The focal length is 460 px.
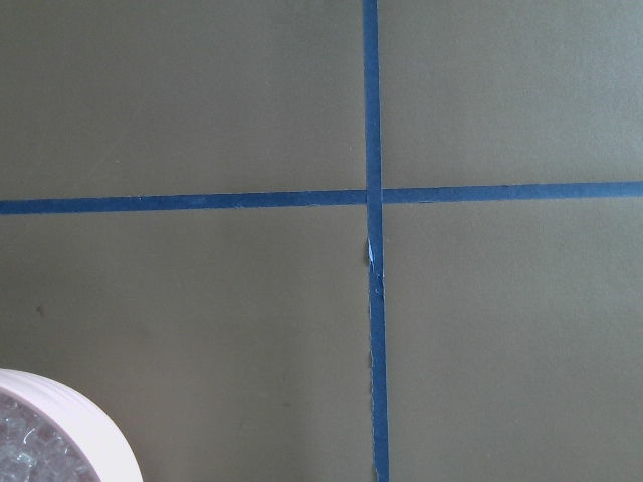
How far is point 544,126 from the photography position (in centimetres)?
31.5

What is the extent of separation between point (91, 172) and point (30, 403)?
163 millimetres

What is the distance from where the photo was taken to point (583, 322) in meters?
0.311

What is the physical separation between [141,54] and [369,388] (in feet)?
0.917

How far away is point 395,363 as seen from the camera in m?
0.313

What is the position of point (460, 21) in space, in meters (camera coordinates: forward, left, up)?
(0.319, -0.095, 0.150)

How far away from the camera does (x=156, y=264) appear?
0.320 m

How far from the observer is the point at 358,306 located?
1.033 ft

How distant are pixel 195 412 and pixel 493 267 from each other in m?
0.225

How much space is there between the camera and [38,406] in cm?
22.3

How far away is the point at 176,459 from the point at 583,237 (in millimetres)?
313

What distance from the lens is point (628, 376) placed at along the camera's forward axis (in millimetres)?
309

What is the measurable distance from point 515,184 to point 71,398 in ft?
0.996

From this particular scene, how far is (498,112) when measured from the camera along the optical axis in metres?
0.316

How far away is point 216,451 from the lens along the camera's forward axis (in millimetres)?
314

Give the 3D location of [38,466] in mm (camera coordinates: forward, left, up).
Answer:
(268, 165, -132)

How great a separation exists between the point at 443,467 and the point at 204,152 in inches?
10.57

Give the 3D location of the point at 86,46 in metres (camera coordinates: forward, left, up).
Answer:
(0.327, 0.166, 0.136)
